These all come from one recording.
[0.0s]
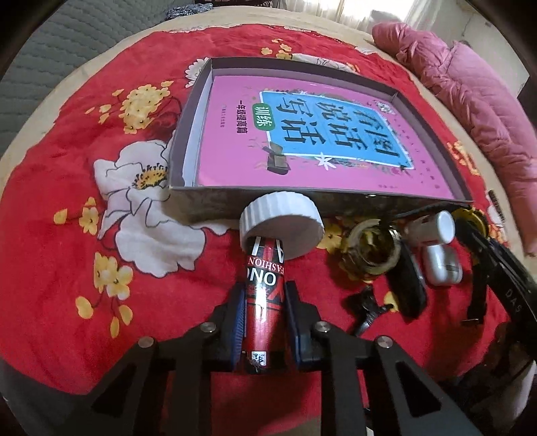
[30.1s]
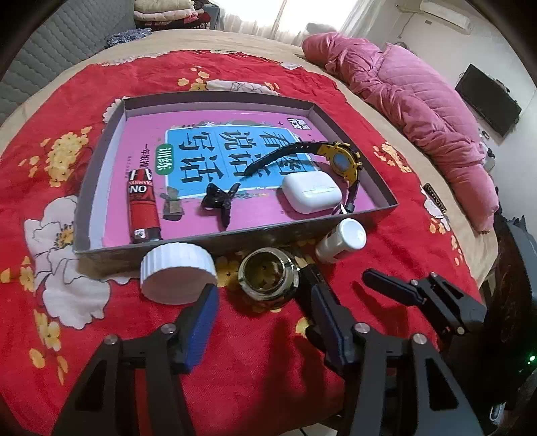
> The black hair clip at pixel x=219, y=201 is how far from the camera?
roughly 0.156 metres
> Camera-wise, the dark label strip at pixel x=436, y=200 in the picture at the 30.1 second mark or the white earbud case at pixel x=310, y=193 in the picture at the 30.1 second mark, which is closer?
the white earbud case
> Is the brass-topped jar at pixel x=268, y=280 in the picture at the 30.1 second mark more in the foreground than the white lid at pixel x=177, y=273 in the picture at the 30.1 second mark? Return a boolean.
false
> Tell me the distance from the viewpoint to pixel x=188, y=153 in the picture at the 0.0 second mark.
roughly 0.139 metres
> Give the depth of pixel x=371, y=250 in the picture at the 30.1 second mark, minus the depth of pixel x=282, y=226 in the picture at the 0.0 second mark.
0.097 metres
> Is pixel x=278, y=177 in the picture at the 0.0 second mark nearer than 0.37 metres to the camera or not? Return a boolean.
true
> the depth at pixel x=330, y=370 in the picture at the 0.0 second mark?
roughly 0.053 metres
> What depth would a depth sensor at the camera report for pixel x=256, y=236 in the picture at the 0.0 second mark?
roughly 0.113 metres
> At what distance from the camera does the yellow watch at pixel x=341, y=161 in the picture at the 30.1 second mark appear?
roughly 0.223 metres
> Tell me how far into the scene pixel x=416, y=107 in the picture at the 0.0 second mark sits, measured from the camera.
roughly 0.289 metres
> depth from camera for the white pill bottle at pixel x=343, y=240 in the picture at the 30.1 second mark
roughly 0.148 metres
